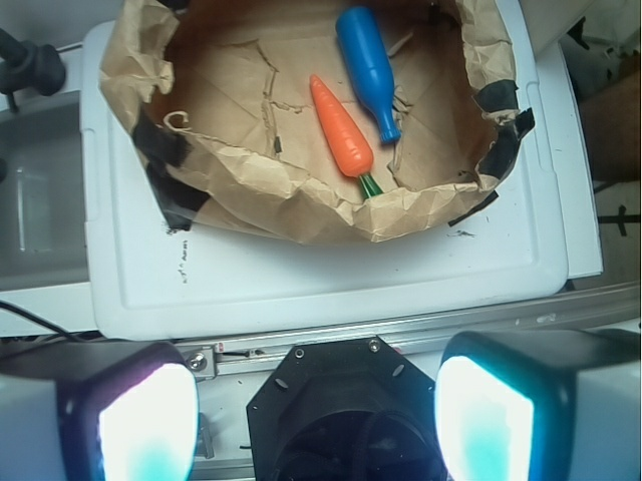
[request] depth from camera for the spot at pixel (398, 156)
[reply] Approximately 28.1 cm.
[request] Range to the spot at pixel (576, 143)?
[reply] Roughly 28.2 cm.
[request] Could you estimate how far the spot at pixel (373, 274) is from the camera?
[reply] The depth is 28.0 cm.
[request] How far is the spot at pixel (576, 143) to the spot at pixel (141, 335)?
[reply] Close to 42.6 cm.
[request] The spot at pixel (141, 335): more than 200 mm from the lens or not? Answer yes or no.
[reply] Yes
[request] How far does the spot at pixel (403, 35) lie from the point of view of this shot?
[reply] The camera is 28.1 cm from the spot at pixel (403, 35).
